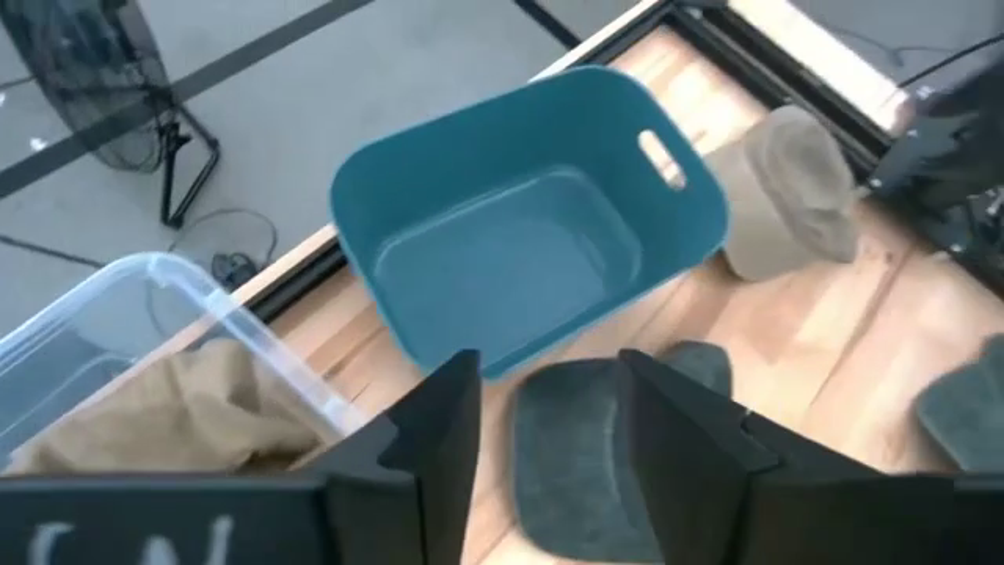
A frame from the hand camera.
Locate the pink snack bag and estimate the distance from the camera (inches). This image doesn't seem to have a pink snack bag in it.
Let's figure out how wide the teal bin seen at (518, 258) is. roughly 11.3 in
